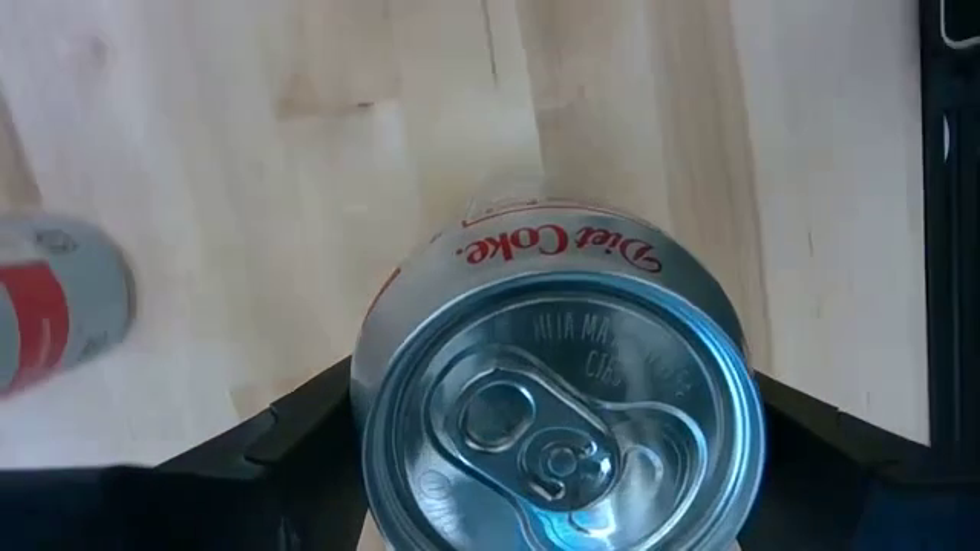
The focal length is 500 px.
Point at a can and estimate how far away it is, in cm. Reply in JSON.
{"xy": [556, 395], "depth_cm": 6.9}
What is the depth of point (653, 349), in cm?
6.9
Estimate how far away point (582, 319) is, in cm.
6.8
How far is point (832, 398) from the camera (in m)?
0.196
